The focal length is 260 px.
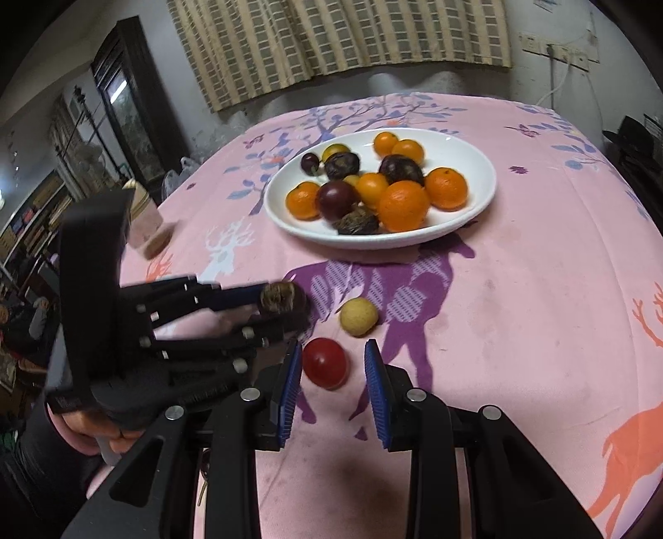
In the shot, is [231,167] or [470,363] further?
[231,167]

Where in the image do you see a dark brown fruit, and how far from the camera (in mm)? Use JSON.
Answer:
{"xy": [282, 297], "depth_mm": 179}

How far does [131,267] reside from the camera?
353mm

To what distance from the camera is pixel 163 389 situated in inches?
3.46

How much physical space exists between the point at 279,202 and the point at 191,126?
61.81 inches

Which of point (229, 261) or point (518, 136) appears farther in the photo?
point (518, 136)

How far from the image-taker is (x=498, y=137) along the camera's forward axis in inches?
12.09

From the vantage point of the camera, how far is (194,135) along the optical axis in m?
1.28

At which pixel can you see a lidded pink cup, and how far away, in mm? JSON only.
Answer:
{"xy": [145, 224], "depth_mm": 308}

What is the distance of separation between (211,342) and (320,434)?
84 millimetres

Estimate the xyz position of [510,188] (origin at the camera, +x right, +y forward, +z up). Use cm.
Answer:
(19.8, 22.1, 10.4)

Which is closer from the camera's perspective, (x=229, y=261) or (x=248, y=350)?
(x=248, y=350)

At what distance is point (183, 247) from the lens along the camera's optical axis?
0.32 metres

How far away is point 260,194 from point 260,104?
3.487ft

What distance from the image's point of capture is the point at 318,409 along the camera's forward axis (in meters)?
0.15

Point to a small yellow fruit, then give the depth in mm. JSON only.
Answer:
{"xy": [359, 316], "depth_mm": 163}

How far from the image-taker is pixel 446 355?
0.479ft

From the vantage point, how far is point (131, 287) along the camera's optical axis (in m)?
0.15

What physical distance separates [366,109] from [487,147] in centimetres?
32.2

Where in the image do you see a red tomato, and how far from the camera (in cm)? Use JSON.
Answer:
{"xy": [324, 363], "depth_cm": 14.4}

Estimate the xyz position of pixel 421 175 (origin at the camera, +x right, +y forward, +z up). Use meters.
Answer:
(0.082, 0.213, 0.100)
